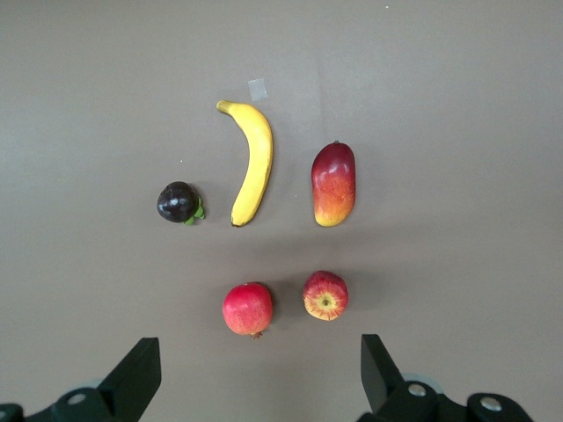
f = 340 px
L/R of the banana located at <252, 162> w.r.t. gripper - left
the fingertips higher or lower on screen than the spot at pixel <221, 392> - higher
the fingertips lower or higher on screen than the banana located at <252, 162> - lower
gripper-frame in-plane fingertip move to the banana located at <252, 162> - 1.4 in left / 4.3 in up
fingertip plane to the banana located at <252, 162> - 13.6 in
